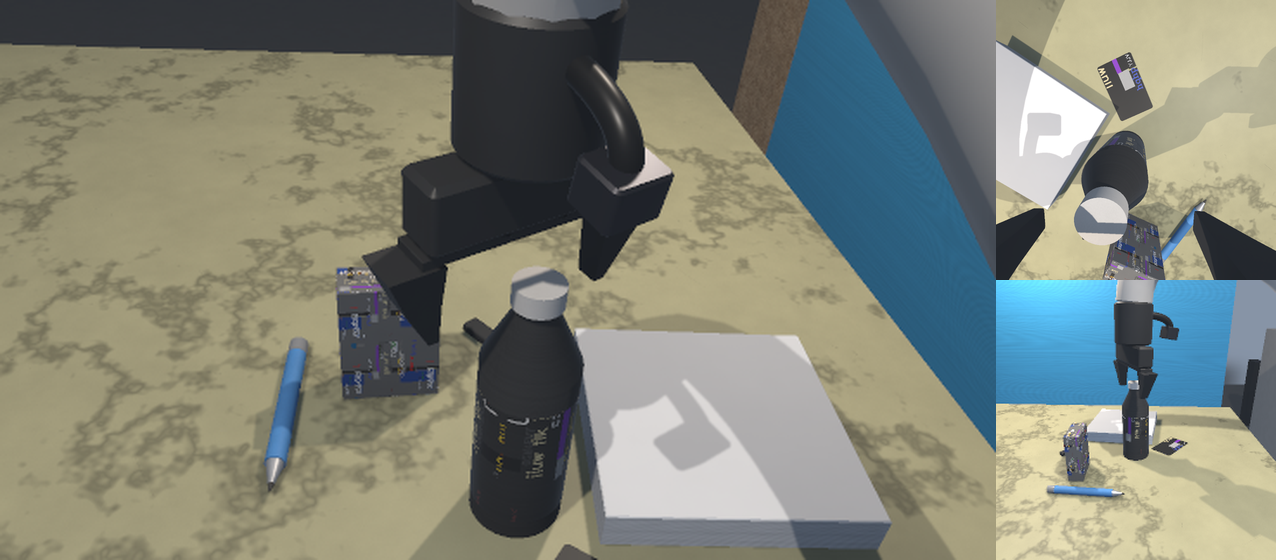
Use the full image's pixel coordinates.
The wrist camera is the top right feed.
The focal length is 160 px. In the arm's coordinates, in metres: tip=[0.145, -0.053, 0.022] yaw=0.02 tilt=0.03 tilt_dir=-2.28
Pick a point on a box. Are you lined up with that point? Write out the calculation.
Box: pixel (1135, 253)
Spot straight below the gripper: (1119, 217)
Error right in the picture ≈ 0.012 m
Error up in the picture ≈ -0.110 m
Picture right, in the arm's axes = (cos(yaw), sin(yaw)) = (cos(0.02), sin(0.02)) = (1.000, 0.020)
Picture up, in the arm's axes = (-sin(yaw), cos(yaw)) = (-0.020, 1.000)
Move = error right · picture right + error up · picture up = 0.012 · (1.000, 0.020) + (-0.110) · (-0.020, 1.000) = (0.014, -0.110) m
Goal = tip + move = (0.145, -0.053) + (0.014, -0.110) = (0.159, -0.163) m
Length of the move = √(0.014² + (-0.110)²) = 0.111 m
Lined up (within 0.02 m)? 0.111 ≥ 0.02, so no
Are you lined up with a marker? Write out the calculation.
Marker: pixel (1180, 232)
Spot straight below the gripper: (1119, 217)
Error right in the picture ≈ 0.085 m
Error up in the picture ≈ -0.128 m
Picture right, in the arm's axes = (cos(yaw), sin(yaw)) = (cos(0.02), sin(0.02)) = (1.000, 0.020)
Picture up, in the arm's axes = (-sin(yaw), cos(yaw)) = (-0.020, 1.000)
Move = error right · picture right + error up · picture up = 0.085 · (1.000, 0.020) + (-0.128) · (-0.020, 1.000) = (0.088, -0.126) m
Goal = tip + move = (0.145, -0.053) + (0.088, -0.126) = (0.233, -0.179) m
Length of the move = √(0.088² + (-0.126)²) = 0.154 m
Lined up (within 0.02 m)? 0.154 ≥ 0.02, so no
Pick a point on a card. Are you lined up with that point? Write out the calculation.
Card: pixel (1125, 86)
Spot straight below the gripper: (1119, 217)
Error right in the picture ≈ -0.011 m, after correcting for the viewing angle (in raw pixels, the point is right of the landing spot)
Error up in the picture ≈ 0.106 m
Picture right, in the arm's axes = (cos(yaw), sin(yaw)) = (cos(0.02), sin(0.02)) = (1.000, 0.020)
Picture up, in the arm's axes = (-sin(yaw), cos(yaw)) = (-0.020, 1.000)
Move = error right · picture right + error up · picture up = -0.011 · (1.000, 0.020) + 0.106 · (-0.020, 1.000) = (-0.013, 0.106) m
Goal = tip + move = (0.145, -0.053) + (-0.013, 0.106) = (0.132, 0.053) m
Length of the move = √((-0.013)² + 0.106²) = 0.107 m
Lined up (within 0.02 m)? 0.107 ≥ 0.02, so no
